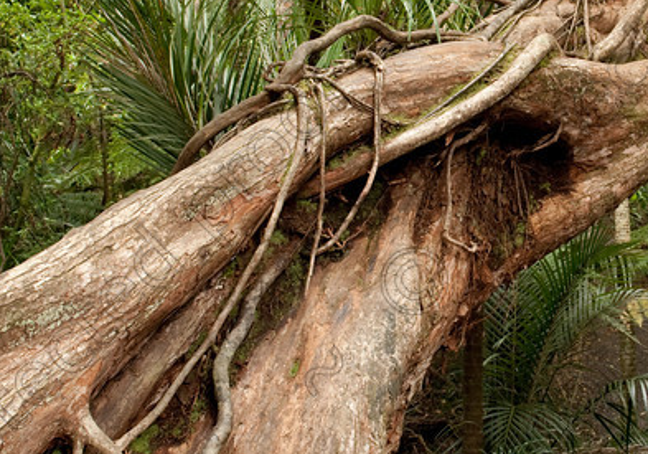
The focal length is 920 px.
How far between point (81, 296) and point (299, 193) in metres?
0.94

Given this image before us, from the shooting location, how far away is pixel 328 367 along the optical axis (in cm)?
324

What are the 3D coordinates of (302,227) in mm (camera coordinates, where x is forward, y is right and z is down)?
(3498, -75, -2)

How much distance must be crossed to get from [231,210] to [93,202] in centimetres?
498

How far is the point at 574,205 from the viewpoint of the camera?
13.7ft

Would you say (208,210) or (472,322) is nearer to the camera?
(208,210)

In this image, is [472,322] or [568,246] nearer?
[472,322]

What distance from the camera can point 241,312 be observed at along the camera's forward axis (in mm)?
3311

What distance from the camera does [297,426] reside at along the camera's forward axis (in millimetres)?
3074

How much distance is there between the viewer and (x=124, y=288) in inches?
113

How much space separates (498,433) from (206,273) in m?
3.13

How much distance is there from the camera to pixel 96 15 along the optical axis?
560 centimetres

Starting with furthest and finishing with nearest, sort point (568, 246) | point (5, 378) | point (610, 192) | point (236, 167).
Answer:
point (568, 246), point (610, 192), point (236, 167), point (5, 378)

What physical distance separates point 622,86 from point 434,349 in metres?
1.54

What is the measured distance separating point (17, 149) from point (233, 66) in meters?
2.56

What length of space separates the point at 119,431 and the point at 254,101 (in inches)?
50.8

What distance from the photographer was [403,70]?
3693mm

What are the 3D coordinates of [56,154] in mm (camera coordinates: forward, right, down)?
(7277, -2006, -562)

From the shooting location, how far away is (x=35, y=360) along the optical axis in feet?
8.86

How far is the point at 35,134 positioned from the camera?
22.2 feet

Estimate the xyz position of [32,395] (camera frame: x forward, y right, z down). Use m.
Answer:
(2.65, -0.78, 0.45)

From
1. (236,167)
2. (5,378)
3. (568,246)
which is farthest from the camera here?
(568,246)
